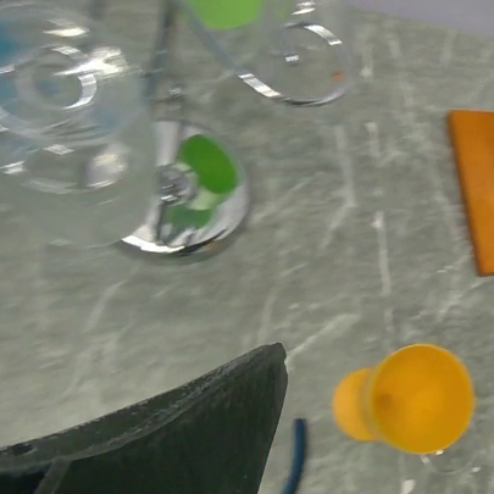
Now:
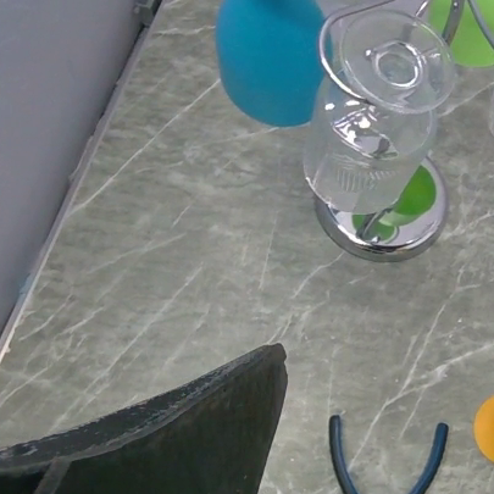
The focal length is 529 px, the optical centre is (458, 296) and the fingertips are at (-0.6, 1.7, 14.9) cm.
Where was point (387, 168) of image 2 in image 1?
[107, 197]
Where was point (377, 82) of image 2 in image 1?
[32, 107]
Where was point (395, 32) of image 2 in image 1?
[37, 35]
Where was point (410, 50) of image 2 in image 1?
[70, 56]
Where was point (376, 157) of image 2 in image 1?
[80, 192]
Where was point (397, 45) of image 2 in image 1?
[48, 52]
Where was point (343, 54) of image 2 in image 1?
out of view
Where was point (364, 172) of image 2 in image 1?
[80, 207]
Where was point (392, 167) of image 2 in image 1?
[112, 194]
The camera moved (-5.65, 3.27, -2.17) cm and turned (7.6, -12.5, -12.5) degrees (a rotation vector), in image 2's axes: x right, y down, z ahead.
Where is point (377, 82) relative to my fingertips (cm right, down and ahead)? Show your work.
Same point in image 1: (32, 107)
Lens distortion: small
Corrected for the turn = (32, 107) rotated by (-7.6, 12.5, 12.5) degrees = (242, 139)
Parallax in x = 242 - 377 = -135 px
Pixels from centre = 242 - 458 = -216 px
Depth = (focal length * move right - pixels from centre * move ahead) / parallax = (529 * (-5.65) - (-216) * (-2.17)) / (-135) = (-2988.85 - 468.72) / (-135) = -3457.57 / (-135) = 25.6 cm
Right of the camera = (x - centre x) * depth / focal length = (377 - 458) * 25.6 / 529 = -3.9 cm
Down from the camera = (y - centre y) * depth / focal length = (82 - 296) * 25.6 / 529 = -10.4 cm
Offset = (right, down, depth) - fingertips = (-3.9, -10.4, 25.6) - (-0.6, 1.7, 14.9) = (-3.3, -12.1, 10.7) cm
If I closed now, would that point be between the fingertips? no
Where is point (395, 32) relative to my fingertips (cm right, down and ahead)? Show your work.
Same point in image 1: (37, 35)
Lens distortion: small
Corrected for the turn = (37, 35) rotated by (-7.6, 12.5, 12.5) degrees = (262, 84)
Parallax in x = 262 - 395 = -133 px
Pixels from centre = 262 - 458 = -196 px
Depth = (focal length * move right - pixels from centre * move ahead) / parallax = (529 * (-5.65) - (-196) * (-2.17)) / (-133) = (-2988.85 - 425.32) / (-133) = -3414.17 / (-133) = 25.7 cm
Right of the camera = (x - centre x) * depth / focal length = (395 - 458) * 25.7 / 529 = -3.1 cm
Down from the camera = (y - centre y) * depth / focal length = (32 - 296) * 25.7 / 529 = -12.8 cm
Offset = (right, down, depth) - fingertips = (-3.1, -12.8, 25.7) - (-0.6, 1.7, 14.9) = (-2.5, -14.5, 10.8) cm
If I closed now, would that point be between the fingertips? no
